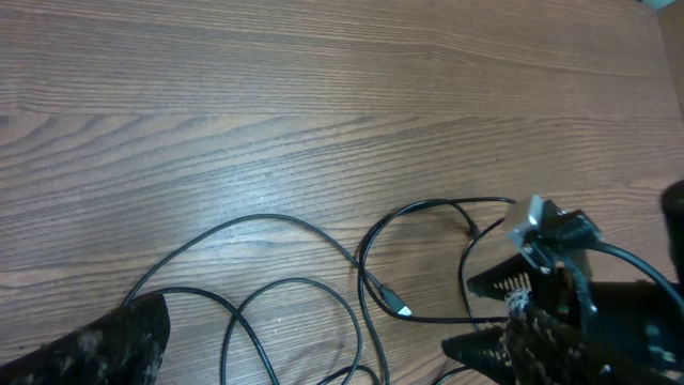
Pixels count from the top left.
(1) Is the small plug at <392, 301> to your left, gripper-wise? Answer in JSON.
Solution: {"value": false}
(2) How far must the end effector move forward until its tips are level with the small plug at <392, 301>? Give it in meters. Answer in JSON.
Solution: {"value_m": 0.218}
